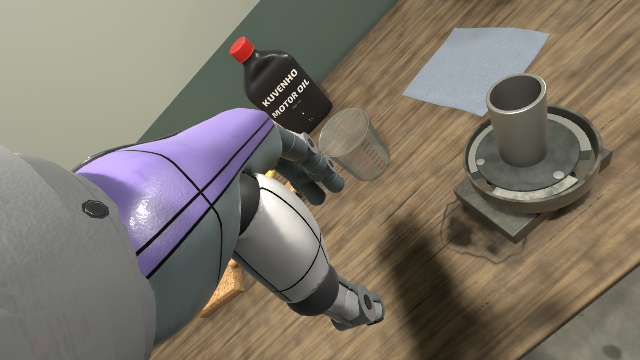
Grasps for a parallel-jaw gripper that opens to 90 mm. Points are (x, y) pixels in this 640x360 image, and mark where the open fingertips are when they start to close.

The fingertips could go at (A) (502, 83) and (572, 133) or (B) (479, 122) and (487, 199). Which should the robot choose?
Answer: A

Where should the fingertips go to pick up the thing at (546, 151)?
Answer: [[468, 118], [568, 88]]

